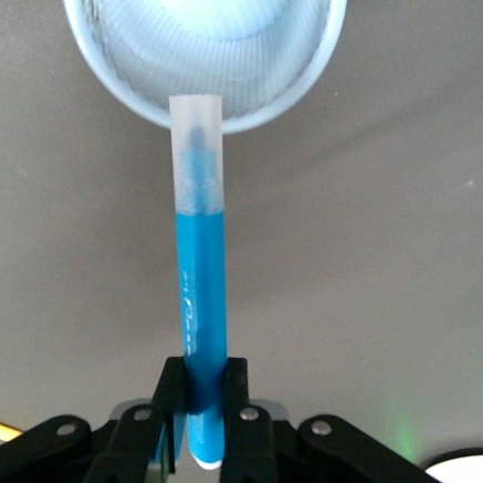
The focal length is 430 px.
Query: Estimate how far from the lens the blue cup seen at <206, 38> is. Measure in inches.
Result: 8.9 inches.
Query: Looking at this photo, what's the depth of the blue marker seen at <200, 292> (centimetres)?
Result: 13.9 centimetres.
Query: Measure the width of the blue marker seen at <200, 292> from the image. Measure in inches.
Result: 0.6 inches.
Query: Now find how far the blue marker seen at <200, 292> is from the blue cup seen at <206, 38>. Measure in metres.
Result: 0.151 metres.
